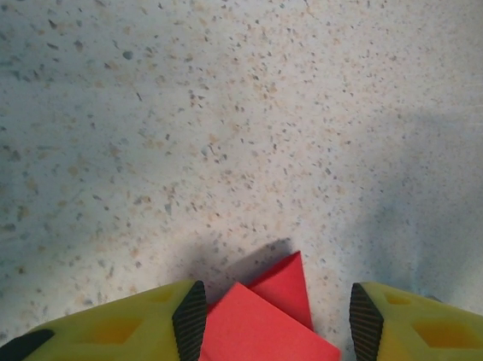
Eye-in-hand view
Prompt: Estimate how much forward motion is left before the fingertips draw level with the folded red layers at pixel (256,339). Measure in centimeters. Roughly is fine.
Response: 3

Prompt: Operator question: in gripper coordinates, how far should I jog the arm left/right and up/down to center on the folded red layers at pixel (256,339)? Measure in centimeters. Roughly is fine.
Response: 1 left and 6 down

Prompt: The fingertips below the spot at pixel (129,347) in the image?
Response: no

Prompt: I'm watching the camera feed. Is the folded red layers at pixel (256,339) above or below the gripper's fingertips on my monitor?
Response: below

